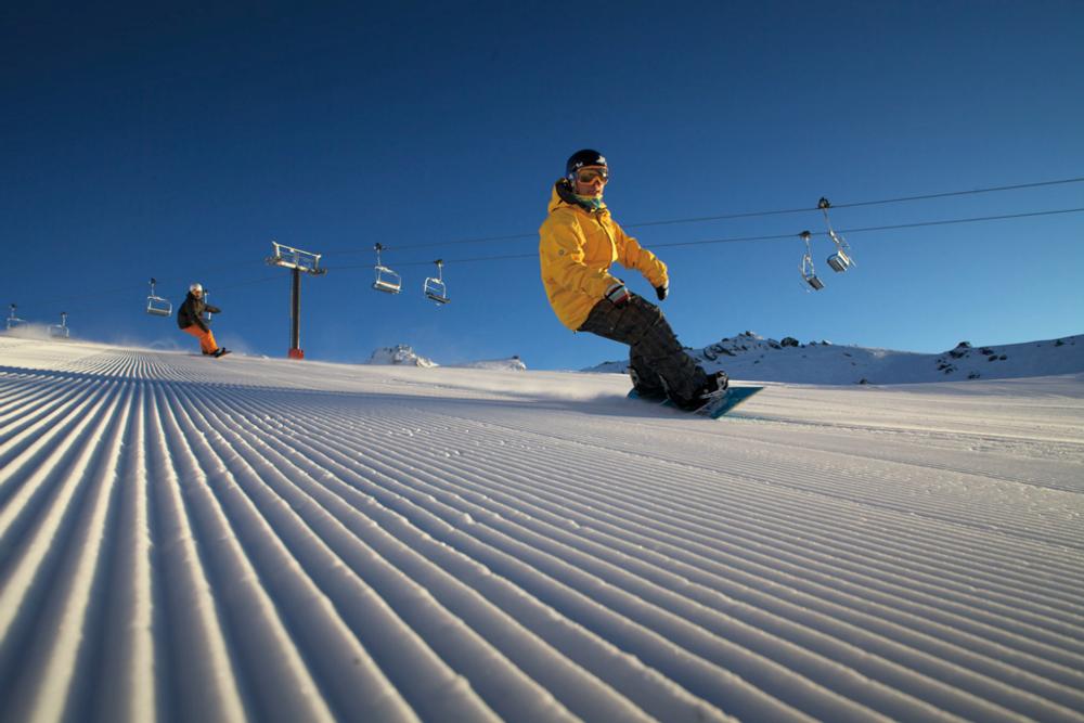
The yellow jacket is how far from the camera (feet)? 11.0 ft
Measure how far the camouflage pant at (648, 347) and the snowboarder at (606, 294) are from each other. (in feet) 1.4 ft
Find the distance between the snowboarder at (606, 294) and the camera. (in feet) 9.8 ft
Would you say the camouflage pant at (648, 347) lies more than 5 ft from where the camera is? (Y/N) Y
